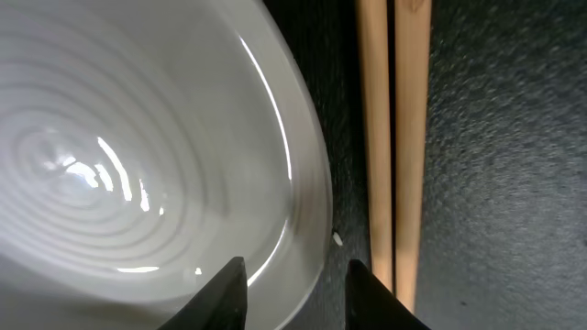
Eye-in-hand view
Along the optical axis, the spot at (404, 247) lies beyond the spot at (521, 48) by 3.1 cm.
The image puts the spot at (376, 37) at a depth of 7.1 cm.
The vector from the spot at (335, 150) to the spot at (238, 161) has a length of 3.0 cm.
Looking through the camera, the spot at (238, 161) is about 9.4 cm away.
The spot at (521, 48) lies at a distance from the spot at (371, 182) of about 5.0 cm.
